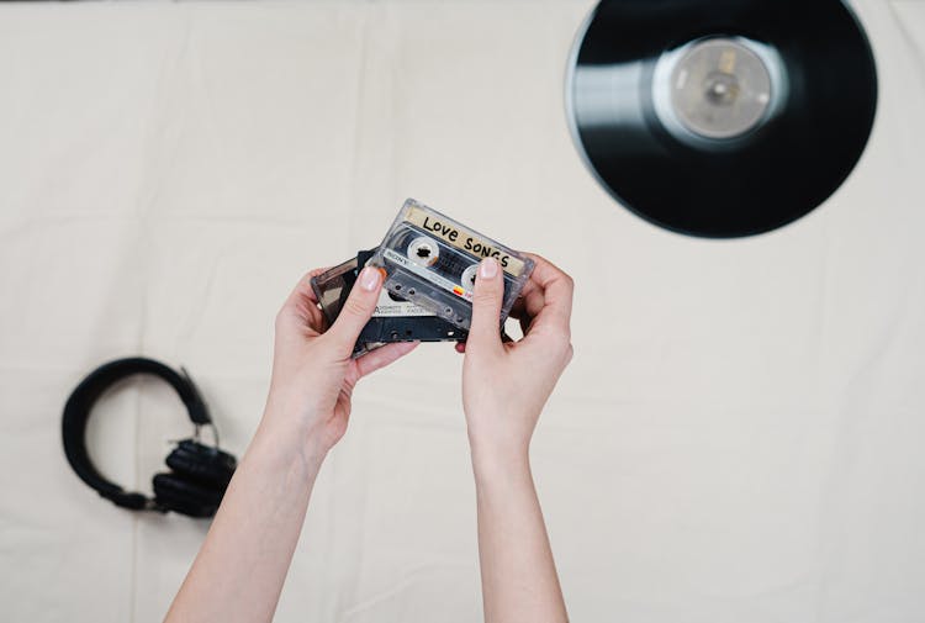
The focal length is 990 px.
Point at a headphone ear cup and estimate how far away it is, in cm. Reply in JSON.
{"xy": [185, 496], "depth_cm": 88.7}
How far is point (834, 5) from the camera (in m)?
0.651
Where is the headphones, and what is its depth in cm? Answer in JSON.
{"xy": [183, 462], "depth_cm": 87.8}
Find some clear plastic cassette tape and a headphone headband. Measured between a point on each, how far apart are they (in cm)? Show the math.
Clear plastic cassette tape: at (444, 263), depth ≈ 75.6 cm
Headphone headband: at (86, 404), depth ≈ 94.4 cm
Gap in the image plane ≈ 36.7 cm
Depth gap = 94.4 − 75.6 = 18.8 cm
Distance = √(gap in the image plane² + depth gap²) = √(36.7² + 18.8²) = 41.2 cm
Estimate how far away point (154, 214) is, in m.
0.998
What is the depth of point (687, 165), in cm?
69.1
